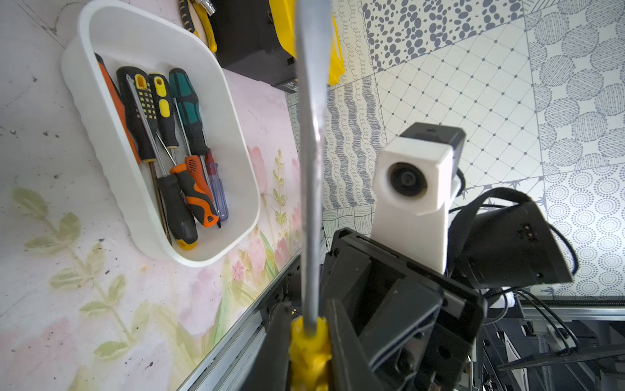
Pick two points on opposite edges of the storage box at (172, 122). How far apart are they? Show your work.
Actual size ≈ 16.7 cm
Edges: (96, 155), (231, 98)
Apparent size = √((231 - 96)² + (155 - 98)²) = 147 px
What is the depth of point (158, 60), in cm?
27.5
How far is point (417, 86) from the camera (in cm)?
60.4
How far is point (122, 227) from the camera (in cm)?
22.5
